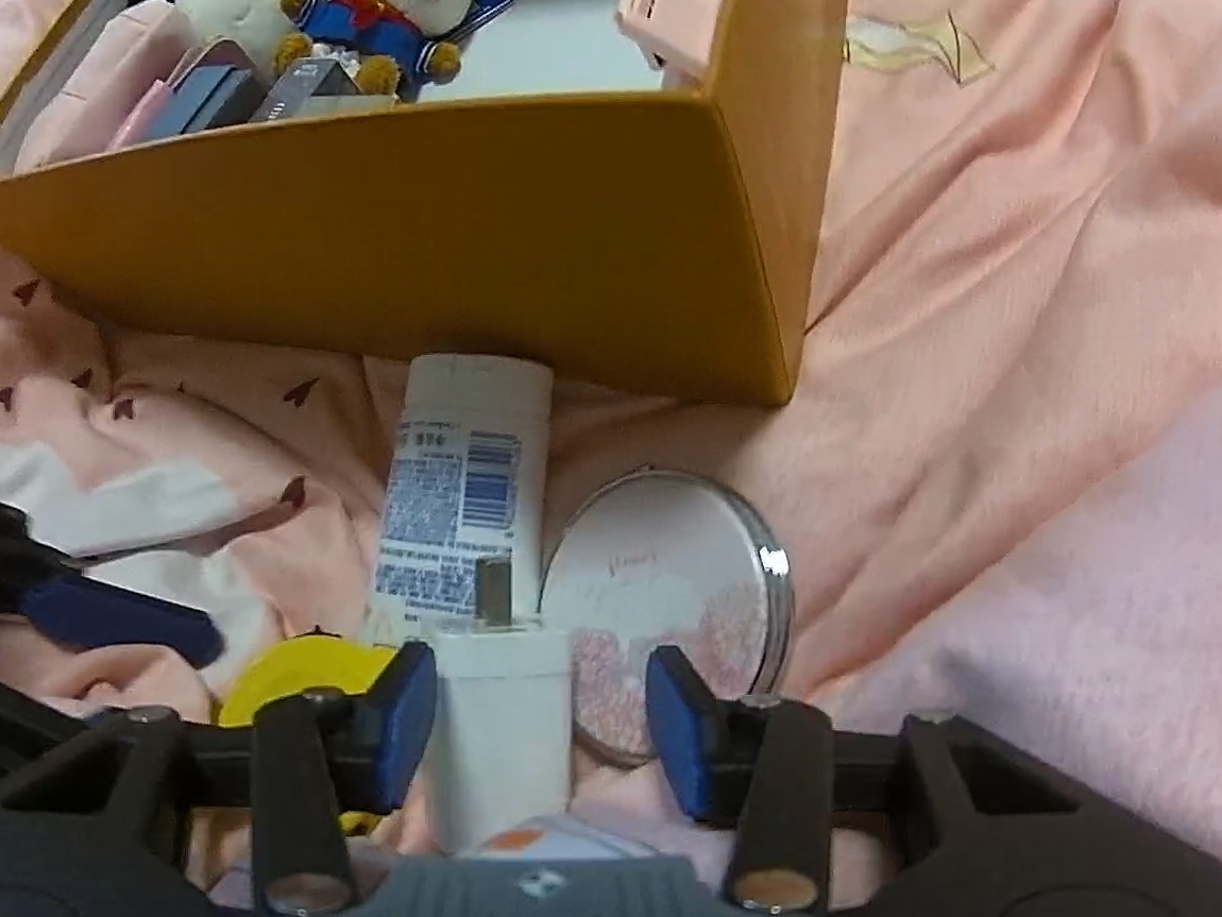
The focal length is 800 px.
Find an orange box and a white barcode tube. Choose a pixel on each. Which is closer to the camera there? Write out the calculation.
Orange box: at (595, 222), depth: about 14.5 cm
White barcode tube: at (464, 495), depth: about 22.0 cm
Compare the depths: 14.5 < 22.0
Closer: orange box
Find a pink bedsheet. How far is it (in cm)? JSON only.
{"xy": [1126, 92], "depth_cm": 17.2}
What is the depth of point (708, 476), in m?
0.204
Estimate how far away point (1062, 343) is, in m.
0.143
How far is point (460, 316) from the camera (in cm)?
20.9
